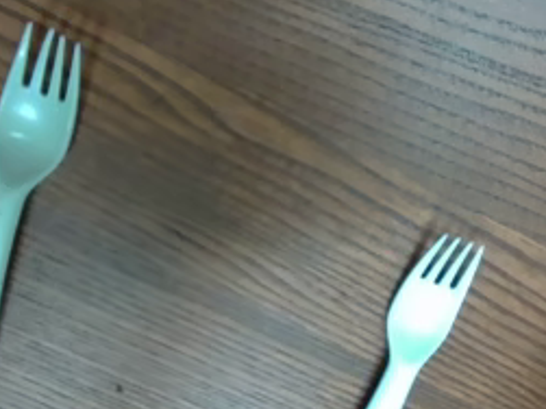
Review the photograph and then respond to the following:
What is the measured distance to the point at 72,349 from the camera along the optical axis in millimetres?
280

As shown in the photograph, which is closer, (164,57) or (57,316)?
(164,57)

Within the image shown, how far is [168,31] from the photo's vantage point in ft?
0.798

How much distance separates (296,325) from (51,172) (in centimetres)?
10.5

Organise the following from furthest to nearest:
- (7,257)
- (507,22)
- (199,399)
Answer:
(199,399), (7,257), (507,22)

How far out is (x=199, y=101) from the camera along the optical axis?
250 millimetres

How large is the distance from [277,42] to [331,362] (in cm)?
12.5

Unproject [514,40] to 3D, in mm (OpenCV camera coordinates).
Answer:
(84, -57, 240)

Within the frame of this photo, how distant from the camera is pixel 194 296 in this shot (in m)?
0.272

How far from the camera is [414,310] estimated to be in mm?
264

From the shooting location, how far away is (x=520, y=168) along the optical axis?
253 mm

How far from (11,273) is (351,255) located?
0.125 metres

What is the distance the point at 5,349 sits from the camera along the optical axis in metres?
0.280

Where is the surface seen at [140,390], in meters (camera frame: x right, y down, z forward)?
(-0.052, 0.074, 0.285)

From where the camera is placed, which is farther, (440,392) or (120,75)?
(440,392)

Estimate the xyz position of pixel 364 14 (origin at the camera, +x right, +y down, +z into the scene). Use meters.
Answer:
(0.031, -0.064, 0.239)

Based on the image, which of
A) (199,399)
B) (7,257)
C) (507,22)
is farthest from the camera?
(199,399)

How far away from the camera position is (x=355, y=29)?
24.1 cm

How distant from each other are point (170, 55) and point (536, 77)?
127 mm

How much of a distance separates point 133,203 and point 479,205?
4.98 inches

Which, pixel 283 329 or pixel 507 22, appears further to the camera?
pixel 283 329

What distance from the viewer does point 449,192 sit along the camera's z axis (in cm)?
25.7

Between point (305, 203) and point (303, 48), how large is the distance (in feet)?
0.181
